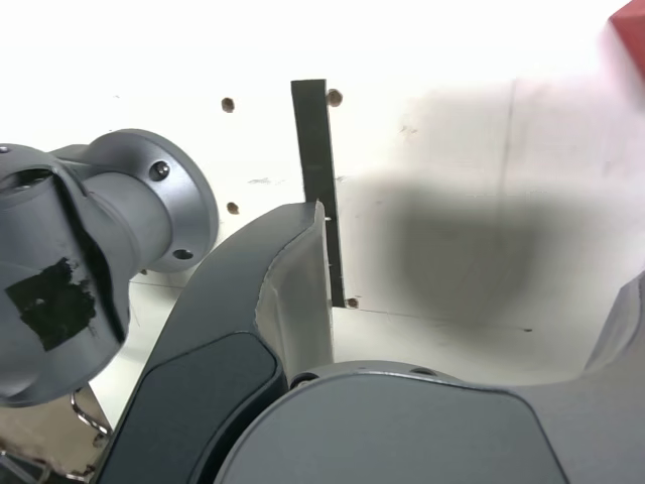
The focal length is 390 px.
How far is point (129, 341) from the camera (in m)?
0.370
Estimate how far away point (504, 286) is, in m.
0.233
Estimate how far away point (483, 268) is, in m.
0.232
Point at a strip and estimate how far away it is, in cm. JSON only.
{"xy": [313, 160], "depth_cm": 23.0}
